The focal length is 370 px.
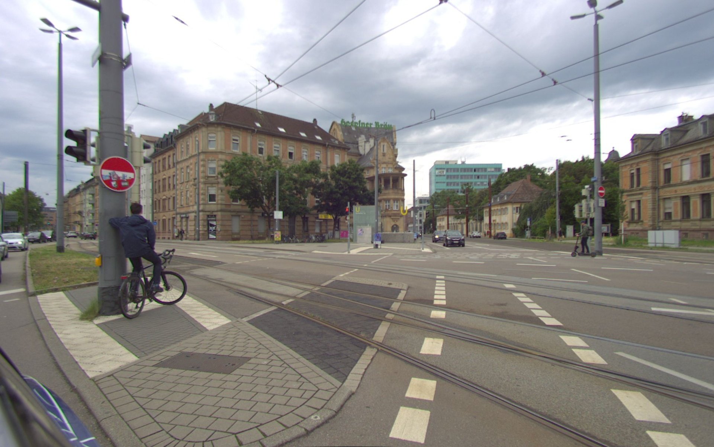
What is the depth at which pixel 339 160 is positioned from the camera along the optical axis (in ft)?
210

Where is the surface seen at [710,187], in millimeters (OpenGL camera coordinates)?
(37577, 3480, -38825)

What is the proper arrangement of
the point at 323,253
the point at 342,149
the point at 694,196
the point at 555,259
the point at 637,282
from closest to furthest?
the point at 637,282 → the point at 555,259 → the point at 323,253 → the point at 694,196 → the point at 342,149

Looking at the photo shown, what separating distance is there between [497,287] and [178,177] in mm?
56246

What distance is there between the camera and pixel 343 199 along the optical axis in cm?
5158

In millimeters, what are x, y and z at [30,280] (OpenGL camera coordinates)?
(-8696, -1534, -10062)

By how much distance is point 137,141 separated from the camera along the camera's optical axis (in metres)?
6.86

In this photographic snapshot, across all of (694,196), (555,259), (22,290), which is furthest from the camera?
(694,196)

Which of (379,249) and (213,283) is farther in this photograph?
(379,249)

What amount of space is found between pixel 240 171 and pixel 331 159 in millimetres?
23908

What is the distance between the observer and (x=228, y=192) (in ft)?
142

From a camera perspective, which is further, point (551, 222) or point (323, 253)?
point (551, 222)

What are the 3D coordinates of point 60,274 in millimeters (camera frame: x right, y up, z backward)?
(-8989, -1561, -11467)

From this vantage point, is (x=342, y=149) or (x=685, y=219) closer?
(x=685, y=219)

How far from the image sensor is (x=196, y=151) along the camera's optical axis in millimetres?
51713

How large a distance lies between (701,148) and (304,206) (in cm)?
4504

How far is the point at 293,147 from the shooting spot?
57.8 m

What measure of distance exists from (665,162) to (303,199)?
47.9 meters

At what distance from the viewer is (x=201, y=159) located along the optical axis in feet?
163

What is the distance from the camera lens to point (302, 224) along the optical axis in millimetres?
50550

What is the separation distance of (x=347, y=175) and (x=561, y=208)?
122ft

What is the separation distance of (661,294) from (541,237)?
199 feet

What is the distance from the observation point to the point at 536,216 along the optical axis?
6672 cm
